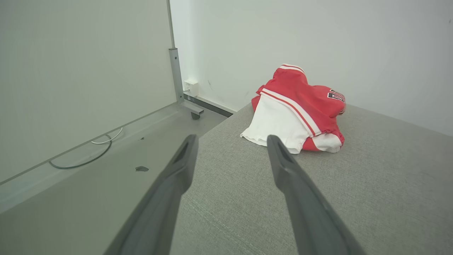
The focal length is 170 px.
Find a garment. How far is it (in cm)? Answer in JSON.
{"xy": [297, 113], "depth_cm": 31.6}
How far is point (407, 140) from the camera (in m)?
0.319
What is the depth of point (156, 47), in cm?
78.4
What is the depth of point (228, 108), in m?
0.997
